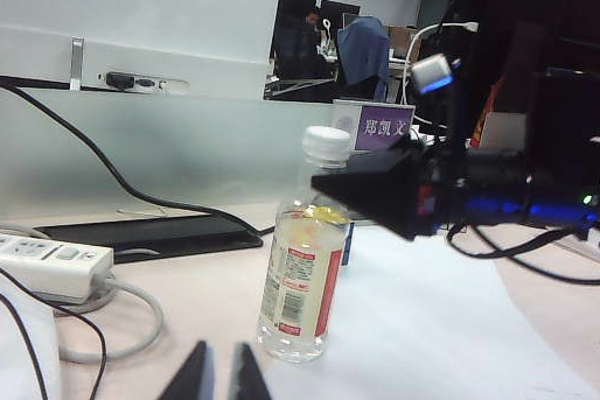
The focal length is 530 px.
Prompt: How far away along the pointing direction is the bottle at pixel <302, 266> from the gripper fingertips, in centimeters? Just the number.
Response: 26.4

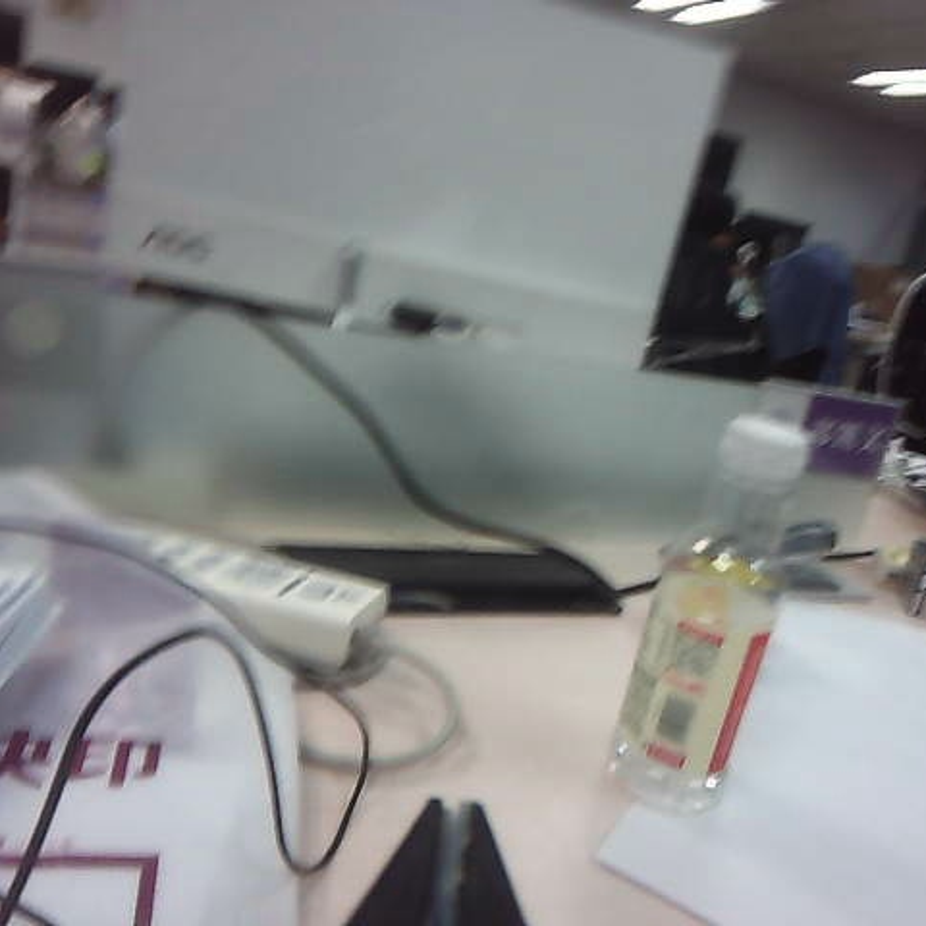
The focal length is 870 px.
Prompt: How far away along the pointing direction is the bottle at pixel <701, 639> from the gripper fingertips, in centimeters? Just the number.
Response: 26.6

